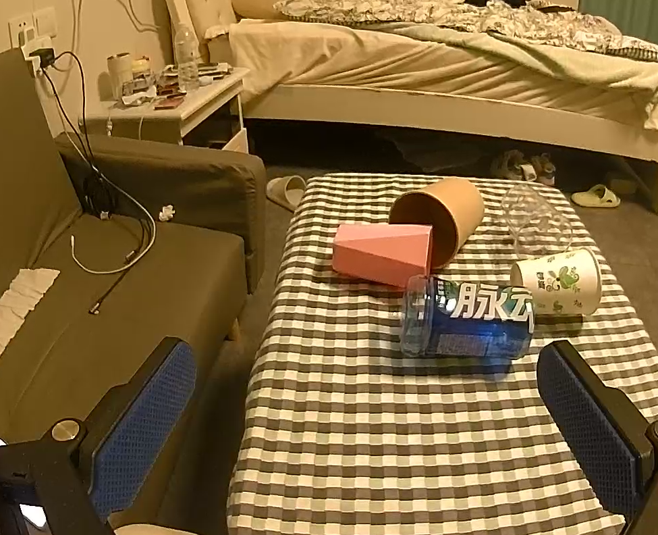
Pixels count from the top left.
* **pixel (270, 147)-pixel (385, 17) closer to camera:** Pixel (385, 17).
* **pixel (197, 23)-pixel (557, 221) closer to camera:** Pixel (557, 221).
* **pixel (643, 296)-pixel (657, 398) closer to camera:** Pixel (657, 398).
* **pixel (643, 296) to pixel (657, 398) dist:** 3.5 ft.
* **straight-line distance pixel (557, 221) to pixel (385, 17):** 3.8 ft.
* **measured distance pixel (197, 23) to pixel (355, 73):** 2.2 ft.
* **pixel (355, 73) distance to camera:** 4.5 ft.
